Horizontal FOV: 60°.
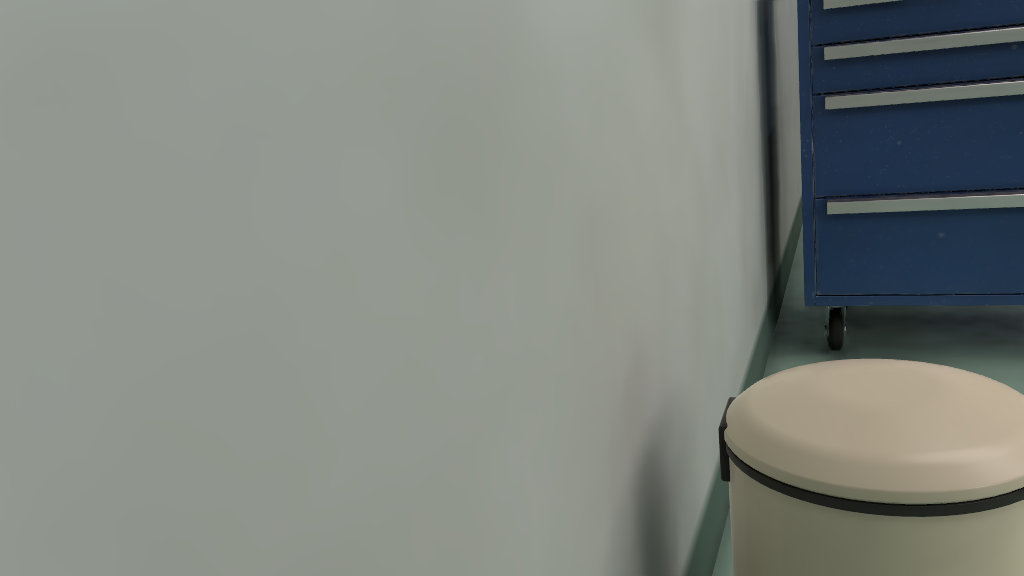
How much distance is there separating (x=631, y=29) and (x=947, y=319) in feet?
5.348

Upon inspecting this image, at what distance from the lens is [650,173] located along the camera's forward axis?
82.9 cm

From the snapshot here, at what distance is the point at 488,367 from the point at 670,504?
510 mm

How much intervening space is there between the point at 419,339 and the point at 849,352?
173.0 centimetres

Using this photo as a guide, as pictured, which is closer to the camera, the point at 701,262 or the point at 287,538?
the point at 287,538

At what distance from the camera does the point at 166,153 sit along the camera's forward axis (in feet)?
0.799

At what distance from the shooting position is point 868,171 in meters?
1.754

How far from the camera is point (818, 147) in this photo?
5.821 ft

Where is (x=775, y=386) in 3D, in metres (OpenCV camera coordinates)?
(0.223, 0.084, 0.753)

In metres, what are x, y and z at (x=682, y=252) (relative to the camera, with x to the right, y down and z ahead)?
(0.188, -0.039, 0.980)

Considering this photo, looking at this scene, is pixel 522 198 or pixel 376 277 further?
pixel 522 198

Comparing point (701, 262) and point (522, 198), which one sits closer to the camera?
point (522, 198)

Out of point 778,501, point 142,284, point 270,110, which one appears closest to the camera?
point 142,284

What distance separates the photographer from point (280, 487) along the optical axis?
0.290m

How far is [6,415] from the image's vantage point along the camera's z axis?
0.197 meters

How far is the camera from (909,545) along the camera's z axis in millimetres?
614

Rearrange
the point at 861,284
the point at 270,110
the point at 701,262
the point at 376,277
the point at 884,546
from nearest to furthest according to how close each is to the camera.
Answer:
the point at 270,110 < the point at 376,277 < the point at 884,546 < the point at 701,262 < the point at 861,284

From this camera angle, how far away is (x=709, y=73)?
1.182 m

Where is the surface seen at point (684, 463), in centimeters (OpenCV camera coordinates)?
(19.0, 19.3, 97.8)

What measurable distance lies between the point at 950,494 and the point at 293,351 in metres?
0.490

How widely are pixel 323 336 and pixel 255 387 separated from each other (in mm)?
41

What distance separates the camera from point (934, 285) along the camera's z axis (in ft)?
5.791

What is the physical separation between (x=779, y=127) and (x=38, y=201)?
7.565ft
